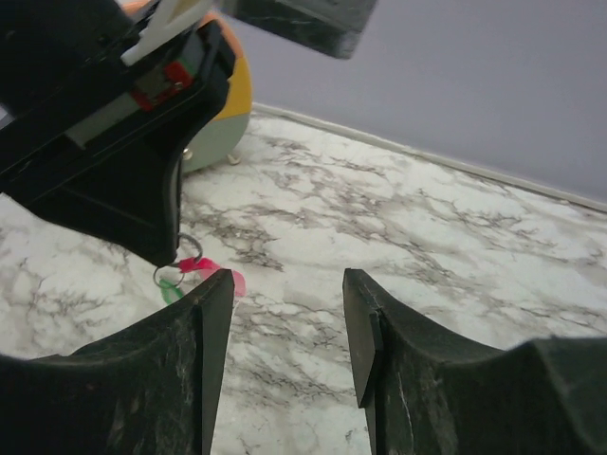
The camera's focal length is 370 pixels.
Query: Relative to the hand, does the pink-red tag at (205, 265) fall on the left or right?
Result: The side of the gripper that the pink-red tag at (205, 265) is on is the left.
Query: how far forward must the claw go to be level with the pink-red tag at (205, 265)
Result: The remaining forward travel before the fingers are even with the pink-red tag at (205, 265) is 0.049 meters.
